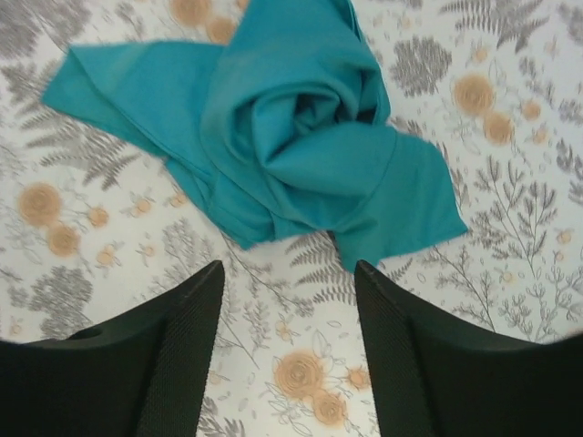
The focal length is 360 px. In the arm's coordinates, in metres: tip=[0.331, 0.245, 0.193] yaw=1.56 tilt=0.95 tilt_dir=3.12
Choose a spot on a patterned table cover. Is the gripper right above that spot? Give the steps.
Patterned table cover: at (100, 232)
Spot straight below the gripper: (288, 258)
Offset right in the picture ≈ -0.175 m
Offset up in the picture ≈ 0.024 m
Picture right, in the arm's axes = (cos(yaw), sin(yaw)) = (cos(1.56), sin(1.56)) = (0.011, 1.000)
Picture up, in the arm's axes = (-sin(yaw), cos(yaw)) = (-1.000, 0.011)
Move = offset right × picture right + offset up × picture up = -0.175 × (0.011, 1.000) + 0.024 × (-1.000, 0.011) = (-0.026, -0.175) m
Goal = tip + move = (0.331, 0.245) + (-0.026, -0.175) = (0.305, 0.070) m
Length of the move = √((-0.026)² + (-0.175)²) = 0.177 m
Lined up (within 0.02 m)? 0.177 ≥ 0.02, so no
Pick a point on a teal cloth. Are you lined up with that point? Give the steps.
Teal cloth: at (268, 129)
Spot straight below the gripper: (288, 258)
Offset right in the picture ≈ -0.014 m
Offset up in the picture ≈ 0.089 m
Picture right, in the arm's axes = (cos(yaw), sin(yaw)) = (cos(1.56), sin(1.56)) = (0.011, 1.000)
Picture up, in the arm's axes = (-sin(yaw), cos(yaw)) = (-1.000, 0.011)
Move = offset right × picture right + offset up × picture up = -0.014 × (0.011, 1.000) + 0.089 × (-1.000, 0.011) = (-0.089, -0.013) m
Goal = tip + move = (0.331, 0.245) + (-0.089, -0.013) = (0.242, 0.232) m
Length of the move = √((-0.089)² + (-0.013)²) = 0.090 m
Lined up (within 0.02 m)? 0.090 ≥ 0.02, so no
